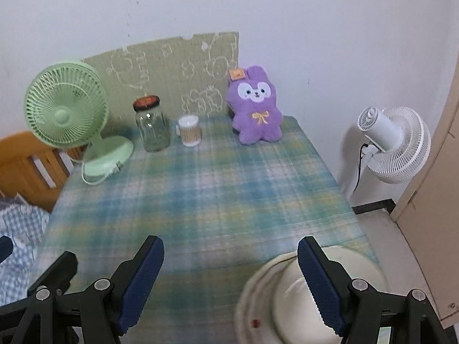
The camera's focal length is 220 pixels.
Which side of the purple plush rabbit, right or left in the camera view, faces away from the red lid?
Answer:
right
Listing the purple plush rabbit and the green fan seen at x=66, y=115 by position from left to right, someone accidentally reversed the order. Which ended up first, the green fan seen at x=66, y=115 or the purple plush rabbit?
Answer:
the purple plush rabbit
To slide the green fan seen at x=66, y=115 away from the red lid, which way do I push it, right or left, from the camera's view?
Answer:
left
